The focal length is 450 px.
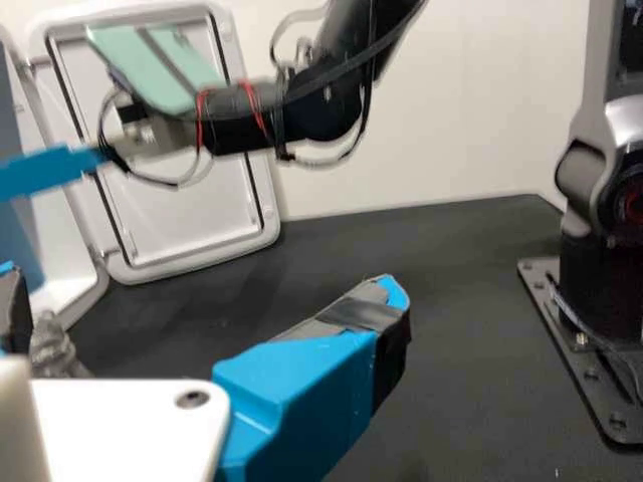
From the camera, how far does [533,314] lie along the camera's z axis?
439 mm

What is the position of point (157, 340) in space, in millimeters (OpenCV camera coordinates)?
(-188, 114, 524)

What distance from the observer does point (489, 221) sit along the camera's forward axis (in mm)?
677

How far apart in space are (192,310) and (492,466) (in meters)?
0.402

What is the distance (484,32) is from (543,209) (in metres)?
0.291

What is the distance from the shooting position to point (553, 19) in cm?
69.9

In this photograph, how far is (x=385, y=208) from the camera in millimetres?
829

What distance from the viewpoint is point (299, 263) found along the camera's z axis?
2.159 ft

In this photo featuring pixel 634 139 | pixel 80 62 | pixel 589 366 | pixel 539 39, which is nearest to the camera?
pixel 634 139

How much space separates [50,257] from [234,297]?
294mm

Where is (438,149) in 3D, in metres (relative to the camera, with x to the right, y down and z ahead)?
(0.208, -0.163, 0.785)

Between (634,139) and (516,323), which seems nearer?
(634,139)

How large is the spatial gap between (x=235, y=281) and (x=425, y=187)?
0.389 m

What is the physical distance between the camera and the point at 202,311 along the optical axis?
0.571 metres

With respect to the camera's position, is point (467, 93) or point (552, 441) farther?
point (467, 93)

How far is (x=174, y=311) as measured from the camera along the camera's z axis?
1.924 ft

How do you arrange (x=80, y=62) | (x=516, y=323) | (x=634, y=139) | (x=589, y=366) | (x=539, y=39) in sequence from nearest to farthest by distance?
(x=634, y=139) < (x=589, y=366) < (x=516, y=323) < (x=80, y=62) < (x=539, y=39)

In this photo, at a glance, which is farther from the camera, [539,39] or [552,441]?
[539,39]

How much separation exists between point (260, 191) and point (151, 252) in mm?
192

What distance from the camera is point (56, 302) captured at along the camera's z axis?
0.613m

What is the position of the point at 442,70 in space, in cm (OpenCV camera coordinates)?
(20.1, -28.0, 73.8)

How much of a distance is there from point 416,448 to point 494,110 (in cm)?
61.1

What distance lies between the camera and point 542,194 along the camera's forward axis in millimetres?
795
